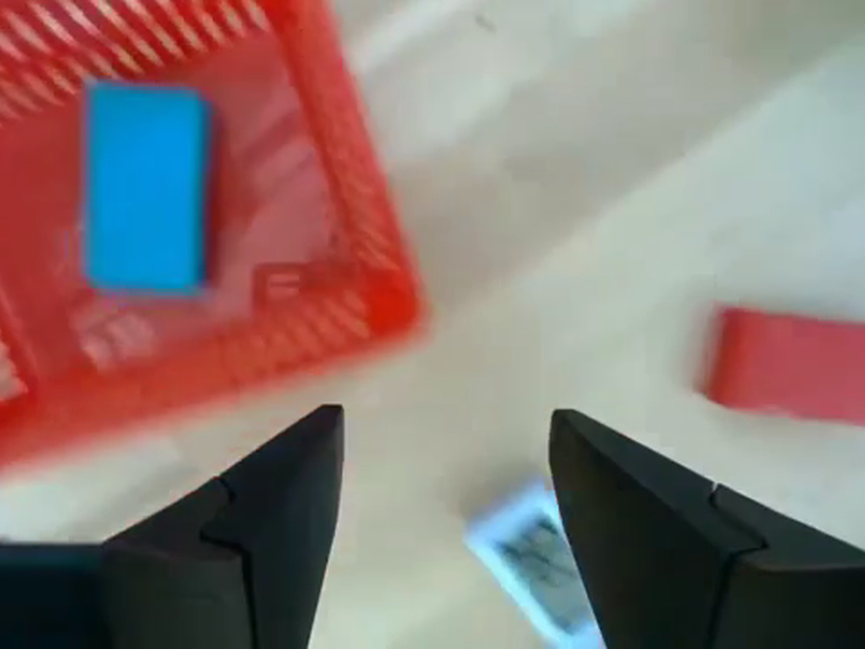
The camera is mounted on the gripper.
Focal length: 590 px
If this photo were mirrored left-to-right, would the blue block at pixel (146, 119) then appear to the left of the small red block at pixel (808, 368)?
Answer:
no
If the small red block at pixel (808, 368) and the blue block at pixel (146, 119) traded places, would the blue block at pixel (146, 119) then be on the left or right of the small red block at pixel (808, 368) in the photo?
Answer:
right
